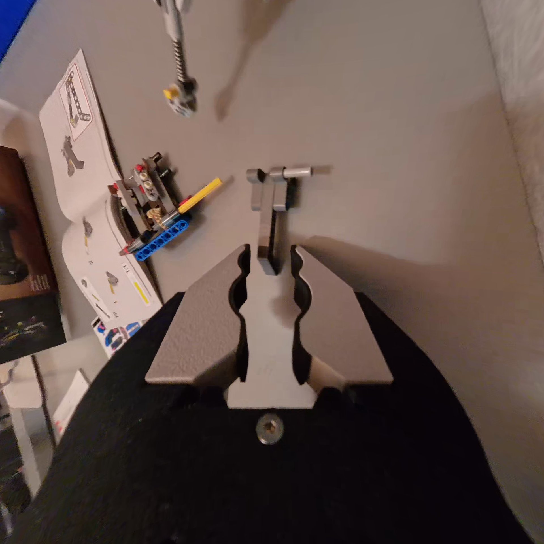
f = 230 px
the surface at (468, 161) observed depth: 111mm
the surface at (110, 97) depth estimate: 212mm
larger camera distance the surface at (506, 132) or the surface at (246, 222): The surface at (246, 222)
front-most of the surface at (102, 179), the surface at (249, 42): The surface at (249, 42)
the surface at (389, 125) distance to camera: 123mm
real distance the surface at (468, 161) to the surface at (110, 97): 287mm
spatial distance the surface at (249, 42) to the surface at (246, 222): 116mm
